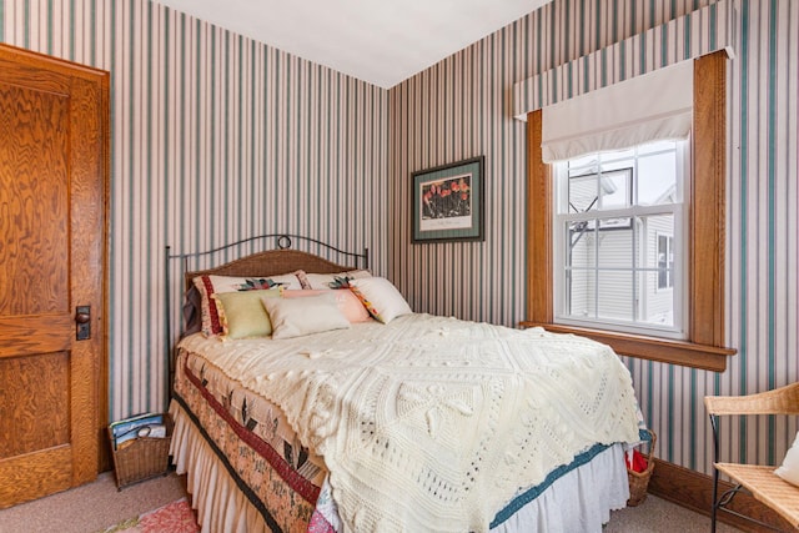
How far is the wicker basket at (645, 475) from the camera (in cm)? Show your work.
Endpoints: (651, 430), (630, 507)
Physical size ≈ 38.5 cm
Apparent size = √((651 − 630)² + (507 − 430)²) = 80 px
Focal length ≈ 410 px
Distance from the camera = focal length × physical size / apparent size = 410 × 38.5 / 80 = 197.3 cm
